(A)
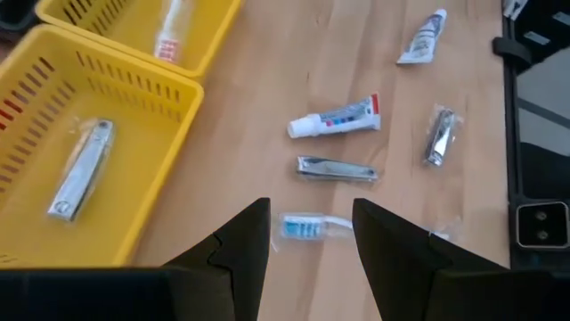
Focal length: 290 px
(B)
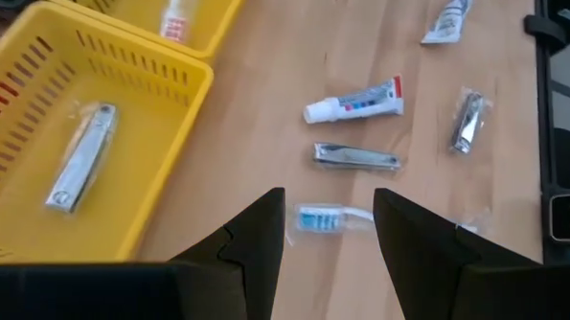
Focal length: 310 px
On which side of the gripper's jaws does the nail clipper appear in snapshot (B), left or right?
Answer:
left
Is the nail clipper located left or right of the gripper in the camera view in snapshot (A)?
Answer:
left
